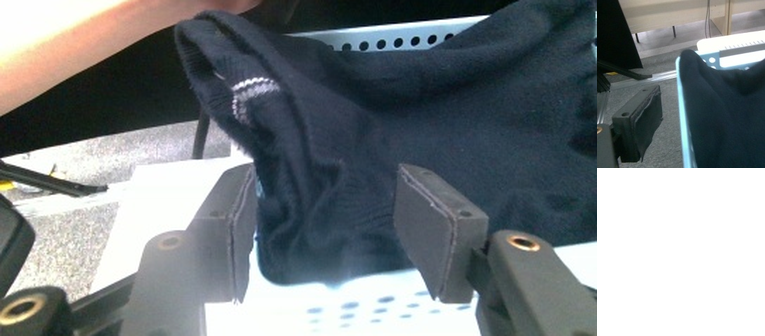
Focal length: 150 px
The spot at [677, 114] has a depth from the camera of 1.034 m.
Comparing the spot at [664, 139] with the spot at [652, 20], the nearer to the camera is the spot at [664, 139].
The z-distance from the camera to the spot at [620, 48] is 1.115 m.
